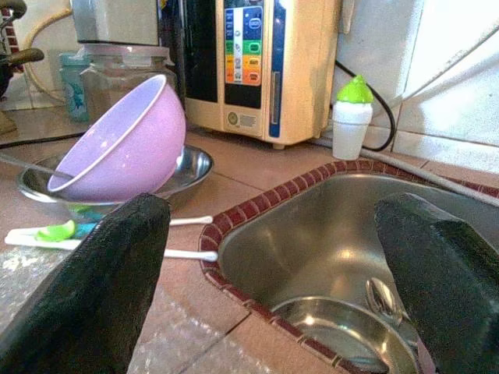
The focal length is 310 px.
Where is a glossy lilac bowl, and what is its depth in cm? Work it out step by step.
Location: (123, 159)
Opposite edges: (81, 200), (180, 102)
Span in the image = √((180 - 81)² + (200 - 102)²) = 139 px
Actual span ≈ 11.3 cm
Depth = focal length · actual span / span in the image = 310 · 11.3 / 139 = 25.2 cm
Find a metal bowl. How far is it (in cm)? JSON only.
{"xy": [195, 163], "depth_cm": 35.4}
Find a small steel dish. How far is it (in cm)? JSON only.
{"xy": [351, 330], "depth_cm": 33.9}
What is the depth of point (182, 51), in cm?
51.8
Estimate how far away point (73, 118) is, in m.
0.621
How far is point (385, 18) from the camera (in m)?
0.458
